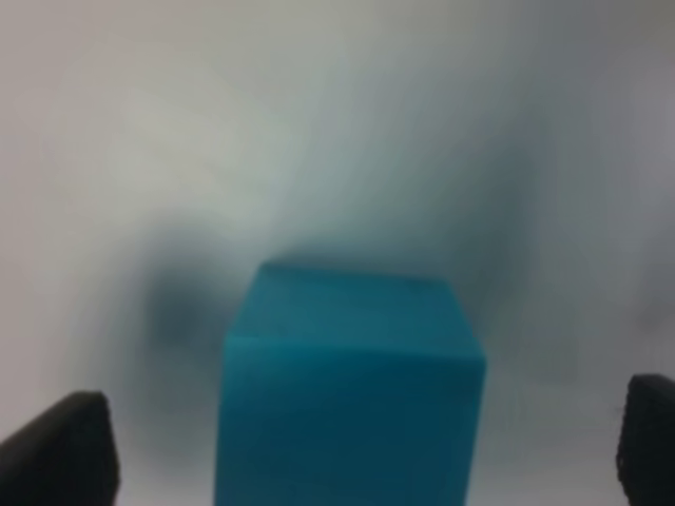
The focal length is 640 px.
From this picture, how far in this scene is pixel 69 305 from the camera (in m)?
0.137

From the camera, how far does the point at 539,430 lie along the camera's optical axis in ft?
0.472

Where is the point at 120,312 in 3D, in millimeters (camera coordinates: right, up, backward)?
(-47, -12, -138)

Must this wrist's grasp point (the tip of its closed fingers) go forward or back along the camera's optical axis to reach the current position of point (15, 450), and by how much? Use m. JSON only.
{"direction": "back", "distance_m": 0.026}

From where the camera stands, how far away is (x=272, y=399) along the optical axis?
10.4cm

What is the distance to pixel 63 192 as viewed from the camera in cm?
13.2

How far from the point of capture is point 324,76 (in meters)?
0.129

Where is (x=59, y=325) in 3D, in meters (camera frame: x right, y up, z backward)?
(-0.059, -0.015, -0.138)

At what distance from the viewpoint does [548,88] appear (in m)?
0.130

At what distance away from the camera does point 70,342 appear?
0.454 ft

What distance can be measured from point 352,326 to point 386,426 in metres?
0.018

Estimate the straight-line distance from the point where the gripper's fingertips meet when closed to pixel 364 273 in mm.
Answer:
32

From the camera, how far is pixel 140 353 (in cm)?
14.0

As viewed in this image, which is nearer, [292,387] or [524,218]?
[292,387]

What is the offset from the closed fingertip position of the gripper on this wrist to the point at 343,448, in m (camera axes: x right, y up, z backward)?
(-0.002, -0.002, 0.014)

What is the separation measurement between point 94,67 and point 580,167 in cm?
10.0

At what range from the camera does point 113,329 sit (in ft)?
0.453

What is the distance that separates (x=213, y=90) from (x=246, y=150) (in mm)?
13

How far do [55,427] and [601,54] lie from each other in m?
0.120

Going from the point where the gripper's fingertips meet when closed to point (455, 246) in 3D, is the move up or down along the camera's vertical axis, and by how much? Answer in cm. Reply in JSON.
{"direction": "up", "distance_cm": 3.2}

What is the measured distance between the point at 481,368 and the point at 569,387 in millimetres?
48

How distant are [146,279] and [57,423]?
0.040 meters

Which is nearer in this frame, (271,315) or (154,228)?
(271,315)

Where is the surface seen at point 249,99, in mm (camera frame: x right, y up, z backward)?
(-18, 31, -129)

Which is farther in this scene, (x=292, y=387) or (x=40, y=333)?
(x=40, y=333)
